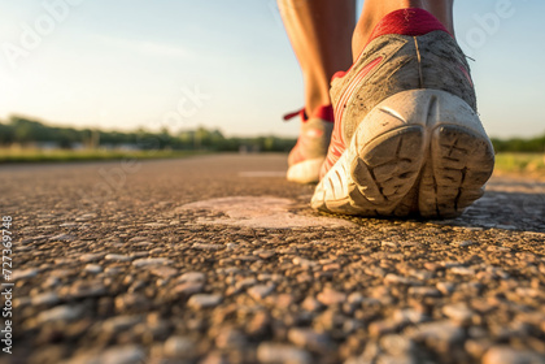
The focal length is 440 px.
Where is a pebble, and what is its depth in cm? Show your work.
Location: (437, 334)
Opposite edges: (408, 332), (463, 336)
Size in pixels = sqrt((463 - 408)^2 + (336 - 332)^2) = 55 px
Physical size ≈ 1.7 cm
Distance from the camera = focal length * physical size / size in pixels = 440 * 1.7 / 55 = 13.6 cm
